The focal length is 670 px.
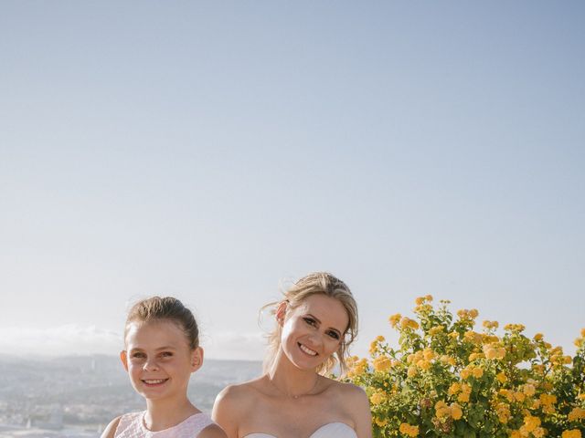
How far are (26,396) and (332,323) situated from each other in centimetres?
1203

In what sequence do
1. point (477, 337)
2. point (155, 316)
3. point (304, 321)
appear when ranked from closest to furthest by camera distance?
point (155, 316)
point (304, 321)
point (477, 337)

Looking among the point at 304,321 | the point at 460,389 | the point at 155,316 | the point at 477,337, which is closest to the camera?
the point at 155,316

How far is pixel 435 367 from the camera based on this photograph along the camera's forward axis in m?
4.82

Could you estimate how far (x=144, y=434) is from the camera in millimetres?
2873

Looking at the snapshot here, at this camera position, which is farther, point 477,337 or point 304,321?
point 477,337

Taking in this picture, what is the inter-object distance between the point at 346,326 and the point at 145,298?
122 cm

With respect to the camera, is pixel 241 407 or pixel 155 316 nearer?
pixel 155 316

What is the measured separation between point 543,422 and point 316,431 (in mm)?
2522

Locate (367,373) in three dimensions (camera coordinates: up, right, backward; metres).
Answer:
(-1.25, 0.61, -5.38)

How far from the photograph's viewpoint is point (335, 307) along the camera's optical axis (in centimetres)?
364

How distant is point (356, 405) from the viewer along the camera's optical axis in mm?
3850

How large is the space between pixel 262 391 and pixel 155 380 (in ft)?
3.58

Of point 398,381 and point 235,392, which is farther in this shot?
point 398,381

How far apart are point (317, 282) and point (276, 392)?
2.21 ft

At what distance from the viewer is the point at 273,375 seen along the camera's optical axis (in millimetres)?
3844

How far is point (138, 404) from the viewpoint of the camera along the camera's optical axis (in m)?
12.5

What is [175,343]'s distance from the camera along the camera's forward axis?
281 centimetres

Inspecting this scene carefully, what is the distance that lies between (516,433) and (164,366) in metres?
3.06

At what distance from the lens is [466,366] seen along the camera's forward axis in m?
5.30

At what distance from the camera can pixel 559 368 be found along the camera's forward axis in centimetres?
553

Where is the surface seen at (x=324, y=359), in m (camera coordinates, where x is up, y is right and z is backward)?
(-0.77, 0.18, -3.66)

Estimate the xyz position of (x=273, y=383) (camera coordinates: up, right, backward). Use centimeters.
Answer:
(-95, -11, -383)
